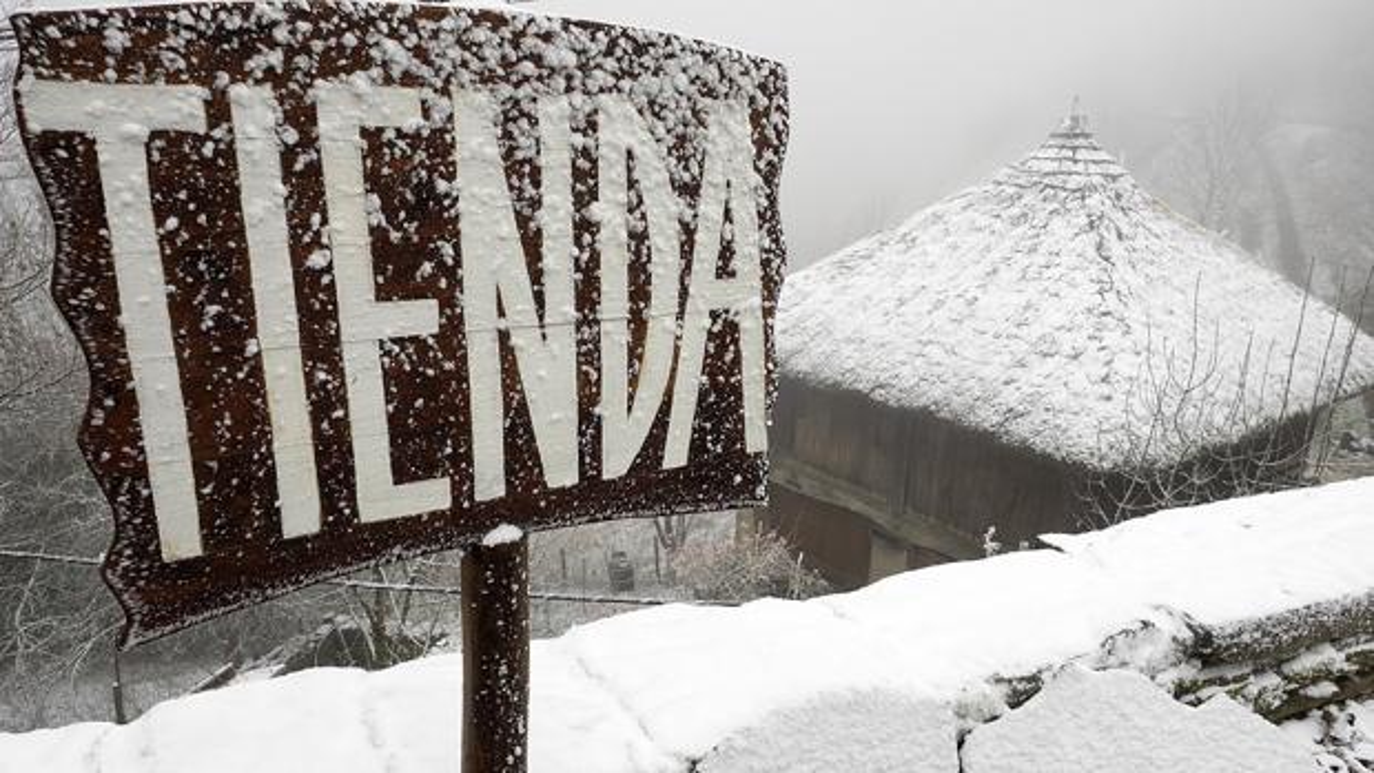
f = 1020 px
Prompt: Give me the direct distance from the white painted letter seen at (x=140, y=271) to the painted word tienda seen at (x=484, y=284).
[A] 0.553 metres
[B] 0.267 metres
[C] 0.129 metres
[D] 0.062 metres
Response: B

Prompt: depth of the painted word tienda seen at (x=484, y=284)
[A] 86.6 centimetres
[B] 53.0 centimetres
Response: A

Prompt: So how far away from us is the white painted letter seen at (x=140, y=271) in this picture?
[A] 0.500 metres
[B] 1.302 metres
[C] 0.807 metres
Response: C

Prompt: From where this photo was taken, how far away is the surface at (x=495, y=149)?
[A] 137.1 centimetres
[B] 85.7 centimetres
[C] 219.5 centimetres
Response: B

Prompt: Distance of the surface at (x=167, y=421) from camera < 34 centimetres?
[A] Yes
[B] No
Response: B

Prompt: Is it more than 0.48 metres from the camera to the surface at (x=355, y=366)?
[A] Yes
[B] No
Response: A

